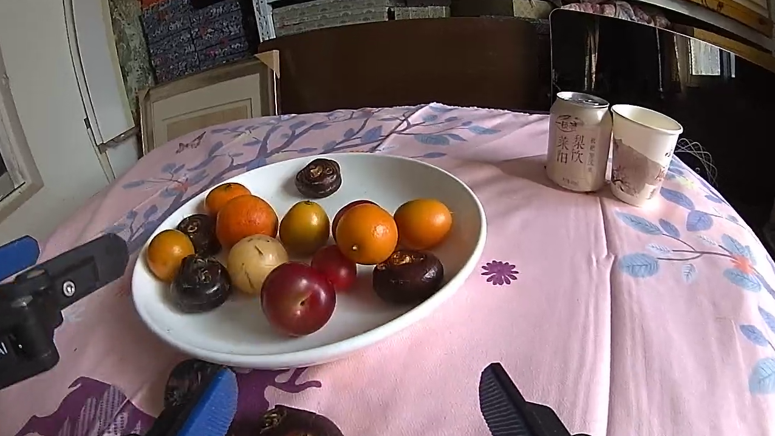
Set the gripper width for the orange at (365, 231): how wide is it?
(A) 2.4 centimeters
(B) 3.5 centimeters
B
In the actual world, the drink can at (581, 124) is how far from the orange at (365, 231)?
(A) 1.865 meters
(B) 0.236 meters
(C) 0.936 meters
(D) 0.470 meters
B
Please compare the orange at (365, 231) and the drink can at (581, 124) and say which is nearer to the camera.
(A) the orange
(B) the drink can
A
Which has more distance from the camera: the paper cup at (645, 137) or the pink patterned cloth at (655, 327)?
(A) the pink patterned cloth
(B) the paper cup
B
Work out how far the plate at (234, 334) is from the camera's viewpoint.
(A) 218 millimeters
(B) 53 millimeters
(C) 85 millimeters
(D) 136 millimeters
A
